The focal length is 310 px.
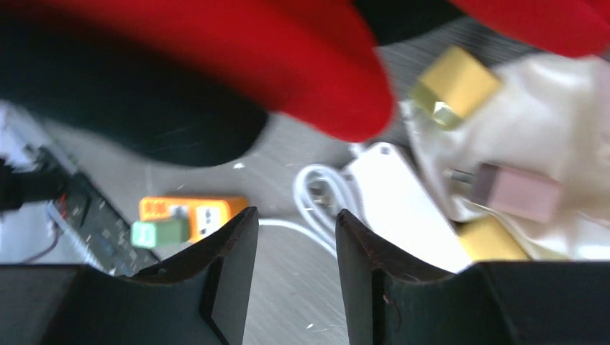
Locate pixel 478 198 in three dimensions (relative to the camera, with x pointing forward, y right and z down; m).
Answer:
(0.191, 0.109, 0.013)

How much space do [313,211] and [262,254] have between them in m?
0.110

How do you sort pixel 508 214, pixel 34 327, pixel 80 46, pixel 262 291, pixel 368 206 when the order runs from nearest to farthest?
pixel 34 327
pixel 80 46
pixel 508 214
pixel 368 206
pixel 262 291

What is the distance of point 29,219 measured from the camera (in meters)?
0.673

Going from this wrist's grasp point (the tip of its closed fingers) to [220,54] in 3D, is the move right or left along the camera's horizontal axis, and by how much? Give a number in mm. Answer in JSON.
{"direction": "left", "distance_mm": 19}

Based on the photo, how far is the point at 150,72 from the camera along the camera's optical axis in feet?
0.252

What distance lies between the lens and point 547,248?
7.10 inches

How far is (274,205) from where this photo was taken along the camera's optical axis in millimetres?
324

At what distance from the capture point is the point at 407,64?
244mm

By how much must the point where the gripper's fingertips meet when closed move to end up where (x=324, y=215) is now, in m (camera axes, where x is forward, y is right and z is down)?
(0.104, 0.022, 0.014)

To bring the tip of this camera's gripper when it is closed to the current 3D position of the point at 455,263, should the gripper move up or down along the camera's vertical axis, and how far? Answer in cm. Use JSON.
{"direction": "down", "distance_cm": 4.0}

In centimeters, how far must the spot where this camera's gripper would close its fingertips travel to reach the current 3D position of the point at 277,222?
17.7

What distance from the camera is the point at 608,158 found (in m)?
0.155

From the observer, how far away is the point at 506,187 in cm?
18.1

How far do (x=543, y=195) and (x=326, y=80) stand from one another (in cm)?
14.9

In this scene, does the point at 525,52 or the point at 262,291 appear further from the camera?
the point at 262,291

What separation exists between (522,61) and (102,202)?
579 millimetres

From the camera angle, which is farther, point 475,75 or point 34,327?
point 475,75

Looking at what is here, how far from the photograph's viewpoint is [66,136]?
56.5cm

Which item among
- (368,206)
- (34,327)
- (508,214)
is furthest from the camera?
(368,206)

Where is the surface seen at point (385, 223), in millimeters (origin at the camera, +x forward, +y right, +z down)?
(231, 63, 35)

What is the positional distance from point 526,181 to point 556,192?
0.58 inches

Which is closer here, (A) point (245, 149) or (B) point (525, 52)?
(A) point (245, 149)

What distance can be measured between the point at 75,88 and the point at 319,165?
18.3cm

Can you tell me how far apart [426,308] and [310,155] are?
0.254m

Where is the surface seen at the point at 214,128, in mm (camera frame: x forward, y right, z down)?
(89, -25, -14)

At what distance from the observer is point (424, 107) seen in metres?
0.225
